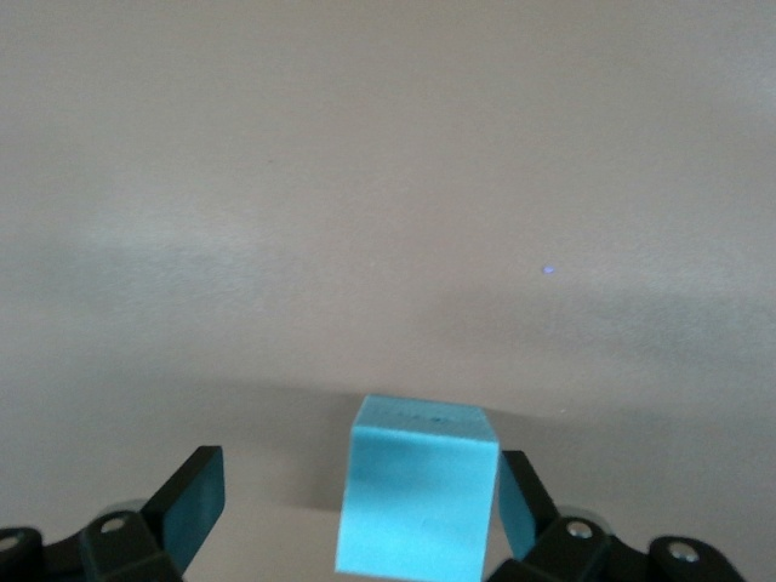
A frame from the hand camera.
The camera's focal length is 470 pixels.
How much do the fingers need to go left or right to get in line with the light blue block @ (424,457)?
right by 2.4 centimetres

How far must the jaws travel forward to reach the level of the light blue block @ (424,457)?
2.6 centimetres

